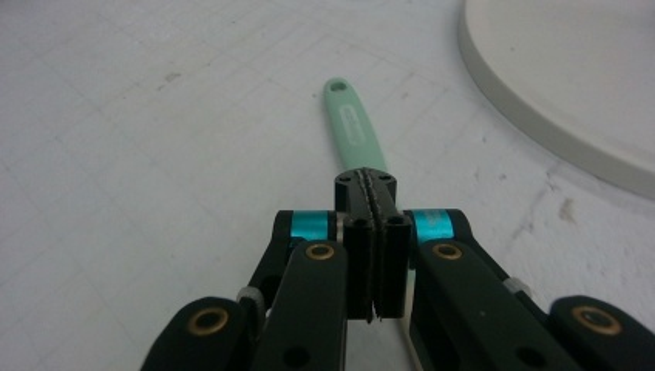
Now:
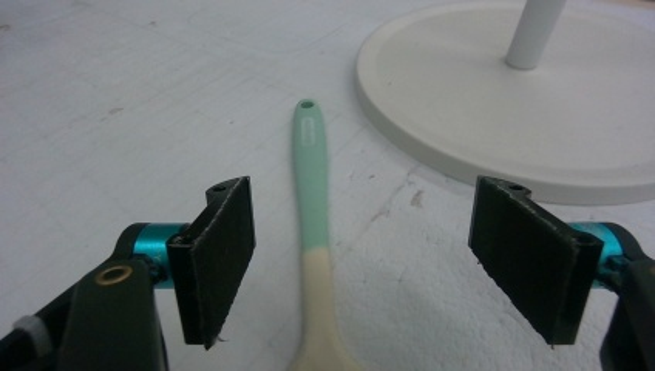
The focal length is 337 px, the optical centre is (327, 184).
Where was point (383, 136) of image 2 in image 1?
[508, 121]
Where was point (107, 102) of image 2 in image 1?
[161, 65]
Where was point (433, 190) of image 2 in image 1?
[585, 199]
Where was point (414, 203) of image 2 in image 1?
[564, 216]
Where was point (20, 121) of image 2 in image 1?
[67, 88]
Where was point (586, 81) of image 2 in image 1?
out of view
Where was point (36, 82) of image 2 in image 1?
[75, 37]
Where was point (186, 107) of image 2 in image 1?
[255, 73]
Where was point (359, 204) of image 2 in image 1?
[493, 215]
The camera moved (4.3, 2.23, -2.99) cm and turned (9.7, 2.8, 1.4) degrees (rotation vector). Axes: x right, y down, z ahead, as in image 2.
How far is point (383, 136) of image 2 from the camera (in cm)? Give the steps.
In image 1: (508, 121)
Lens distortion: small
Without the rotation = (508, 121) rotated by (-9.7, -2.8, -1.4) degrees = (484, 176)
Disparity in x = 484 − 383 = 101 px
Pixels from centre = 484 − 327 = 157 px
Depth = (focal length × move right − pixels from centre × move ahead) / disparity = (337 × 4.3 − 157 × (-2.99)) / 101 = (1449.1 − (-469.43)) / 101 = 1918.53 / 101 = 19.0 cm
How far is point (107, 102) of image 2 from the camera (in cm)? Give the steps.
In image 1: (161, 65)
Lens distortion: small
Without the rotation = (161, 65) rotated by (-9.7, -2.8, -1.4) degrees = (146, 128)
Disparity in x = 146 − 107 = 39 px
Pixels from centre = 146 − 327 = -181 px
Depth = (focal length × move right − pixels from centre × move ahead) / disparity = (337 × 4.3 − (-181) × (-2.99)) / 39 = (1449.1 − 541.19) / 39 = 907.91 / 39 = 23.3 cm
